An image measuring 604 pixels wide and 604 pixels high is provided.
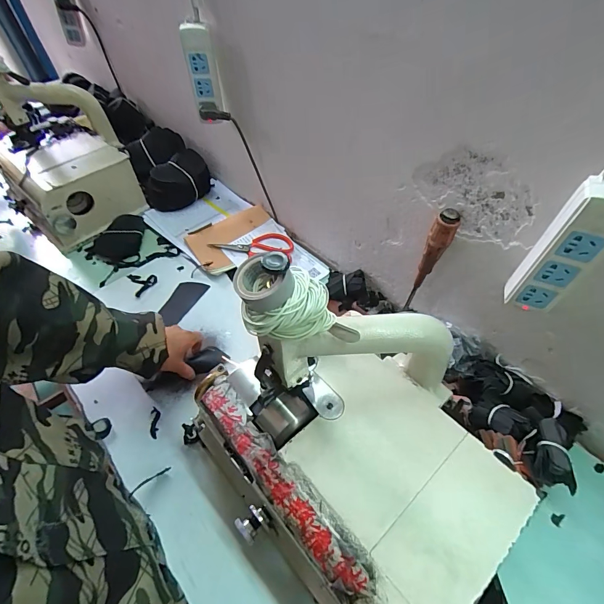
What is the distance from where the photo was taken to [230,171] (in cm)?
89.7

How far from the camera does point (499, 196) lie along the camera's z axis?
0.439 metres

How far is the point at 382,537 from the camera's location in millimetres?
359

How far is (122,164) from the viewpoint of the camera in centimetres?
83.1

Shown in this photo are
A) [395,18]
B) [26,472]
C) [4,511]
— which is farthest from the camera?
[395,18]

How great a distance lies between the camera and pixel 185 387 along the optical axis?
24.33 inches

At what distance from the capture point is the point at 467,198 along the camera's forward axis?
471 millimetres

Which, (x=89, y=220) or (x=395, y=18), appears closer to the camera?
(x=395, y=18)

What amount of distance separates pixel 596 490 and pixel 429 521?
1.045 feet

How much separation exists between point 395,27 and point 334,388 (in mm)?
407

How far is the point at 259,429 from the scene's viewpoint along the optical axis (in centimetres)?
43.6

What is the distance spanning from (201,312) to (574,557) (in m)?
0.682

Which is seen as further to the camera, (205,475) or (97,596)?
(205,475)

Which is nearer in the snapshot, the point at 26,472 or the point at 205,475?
the point at 26,472

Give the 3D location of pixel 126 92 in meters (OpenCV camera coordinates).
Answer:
(-0.511, -0.611, 1.058)

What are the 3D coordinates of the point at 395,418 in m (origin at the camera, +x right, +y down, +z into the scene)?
(0.113, 0.141, 0.437)

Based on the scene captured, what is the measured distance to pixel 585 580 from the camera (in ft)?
1.477

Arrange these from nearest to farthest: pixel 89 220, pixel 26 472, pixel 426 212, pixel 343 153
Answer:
pixel 26 472
pixel 426 212
pixel 343 153
pixel 89 220

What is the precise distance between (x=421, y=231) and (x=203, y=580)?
560 millimetres

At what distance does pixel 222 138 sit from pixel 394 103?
17.90 inches

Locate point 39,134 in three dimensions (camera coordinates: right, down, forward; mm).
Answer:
(-639, -409, 884)

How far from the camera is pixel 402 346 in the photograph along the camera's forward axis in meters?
0.389

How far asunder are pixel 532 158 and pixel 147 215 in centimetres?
81.6
